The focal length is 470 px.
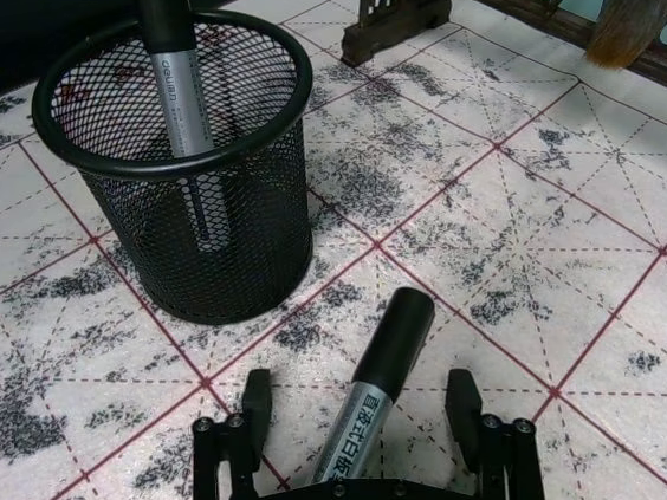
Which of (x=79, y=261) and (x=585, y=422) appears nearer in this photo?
(x=585, y=422)

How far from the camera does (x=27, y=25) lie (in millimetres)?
342

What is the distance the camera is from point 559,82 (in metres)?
0.304

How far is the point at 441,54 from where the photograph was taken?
0.323m

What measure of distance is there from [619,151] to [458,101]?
9.8 centimetres

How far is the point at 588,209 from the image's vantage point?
0.783 feet

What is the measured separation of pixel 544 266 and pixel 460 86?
0.465 ft

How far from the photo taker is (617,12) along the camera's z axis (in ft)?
0.646

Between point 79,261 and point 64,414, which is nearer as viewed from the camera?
point 64,414

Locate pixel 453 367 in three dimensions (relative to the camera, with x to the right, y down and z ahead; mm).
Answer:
(49, 48, 191)

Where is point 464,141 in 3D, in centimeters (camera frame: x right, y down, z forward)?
(7.6, -6.4, 26.9)

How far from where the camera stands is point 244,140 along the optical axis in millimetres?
131

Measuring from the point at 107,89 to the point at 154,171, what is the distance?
0.076 metres

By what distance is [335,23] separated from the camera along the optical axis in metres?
0.347

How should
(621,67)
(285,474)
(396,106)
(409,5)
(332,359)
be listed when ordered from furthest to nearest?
(409,5) → (396,106) → (621,67) → (332,359) → (285,474)

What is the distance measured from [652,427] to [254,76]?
0.207m

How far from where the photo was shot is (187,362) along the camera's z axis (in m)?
0.192

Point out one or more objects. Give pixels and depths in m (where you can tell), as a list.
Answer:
- black mesh pen holder [195, 207]
- marker [379, 370]: 0.174 m
